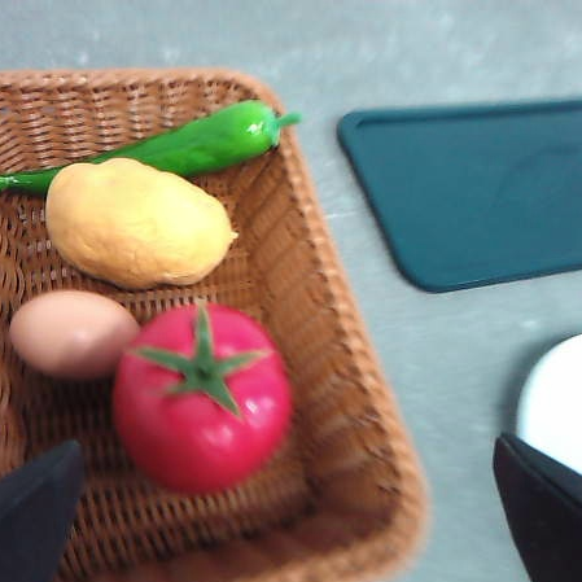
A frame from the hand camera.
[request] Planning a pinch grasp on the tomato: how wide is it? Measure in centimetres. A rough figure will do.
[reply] 8 cm
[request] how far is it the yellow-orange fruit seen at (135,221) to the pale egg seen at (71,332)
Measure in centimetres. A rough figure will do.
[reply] 6 cm
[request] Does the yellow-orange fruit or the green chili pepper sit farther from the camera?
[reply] the green chili pepper
